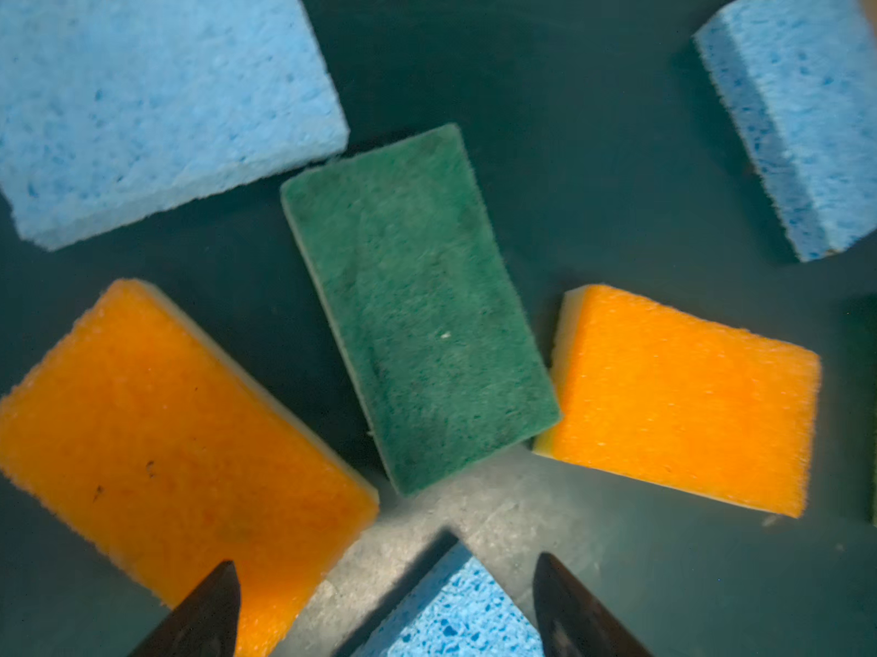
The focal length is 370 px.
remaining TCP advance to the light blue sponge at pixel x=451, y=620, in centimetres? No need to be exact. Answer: 2 centimetres.
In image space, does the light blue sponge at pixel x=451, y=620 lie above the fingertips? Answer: No.
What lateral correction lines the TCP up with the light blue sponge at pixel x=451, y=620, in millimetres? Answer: Right by 25 millimetres.
